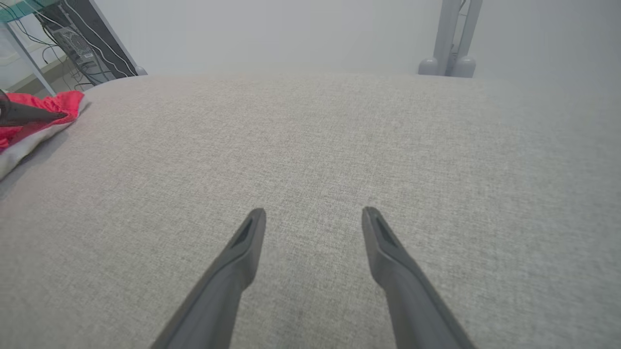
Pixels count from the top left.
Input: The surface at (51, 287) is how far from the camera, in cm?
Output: 14.4
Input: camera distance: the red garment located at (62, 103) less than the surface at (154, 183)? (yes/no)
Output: no
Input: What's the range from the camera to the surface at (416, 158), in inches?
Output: 6.2
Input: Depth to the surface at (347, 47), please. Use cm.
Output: 55.5
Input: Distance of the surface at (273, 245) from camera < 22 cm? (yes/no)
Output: yes
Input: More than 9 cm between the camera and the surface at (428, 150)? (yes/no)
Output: yes
